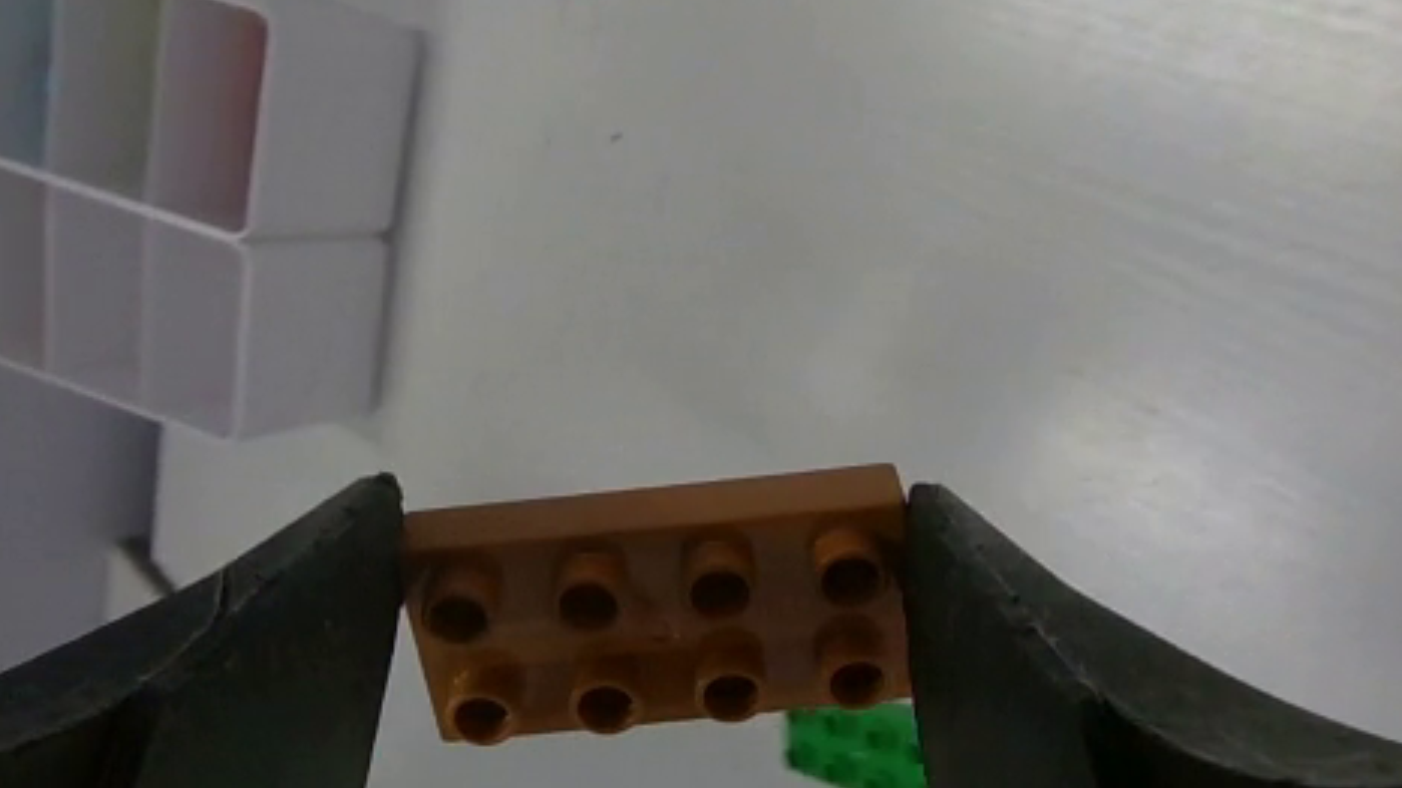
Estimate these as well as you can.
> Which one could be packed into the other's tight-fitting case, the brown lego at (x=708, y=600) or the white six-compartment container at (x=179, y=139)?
the brown lego
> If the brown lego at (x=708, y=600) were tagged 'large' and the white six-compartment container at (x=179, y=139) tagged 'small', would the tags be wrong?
yes
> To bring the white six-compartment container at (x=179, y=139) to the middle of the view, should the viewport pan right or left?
left
